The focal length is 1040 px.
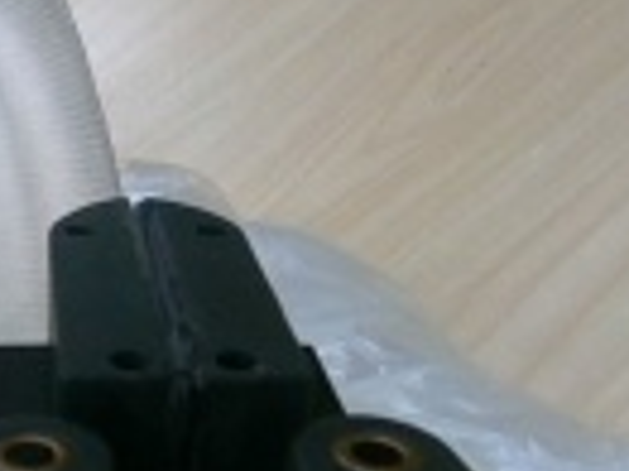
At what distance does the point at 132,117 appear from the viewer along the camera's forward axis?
366 mm

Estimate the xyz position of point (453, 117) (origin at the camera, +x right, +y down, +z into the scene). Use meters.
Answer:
(0.039, -0.035, 0.325)

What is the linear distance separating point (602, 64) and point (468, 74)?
36 millimetres

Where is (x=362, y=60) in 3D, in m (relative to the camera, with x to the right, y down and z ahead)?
(0.014, -0.056, 0.347)

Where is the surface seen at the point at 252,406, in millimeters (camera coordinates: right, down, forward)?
(-5, 13, 81)

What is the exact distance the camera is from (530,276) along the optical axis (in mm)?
292

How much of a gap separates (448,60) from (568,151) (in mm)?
50

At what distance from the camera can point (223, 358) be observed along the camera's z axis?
3.32 inches

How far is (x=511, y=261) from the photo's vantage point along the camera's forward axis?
0.969 ft

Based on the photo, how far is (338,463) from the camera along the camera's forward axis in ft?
0.243

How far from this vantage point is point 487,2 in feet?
1.127

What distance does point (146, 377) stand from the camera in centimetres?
7.9

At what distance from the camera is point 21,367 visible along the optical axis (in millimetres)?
89

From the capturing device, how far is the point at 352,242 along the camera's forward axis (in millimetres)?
312
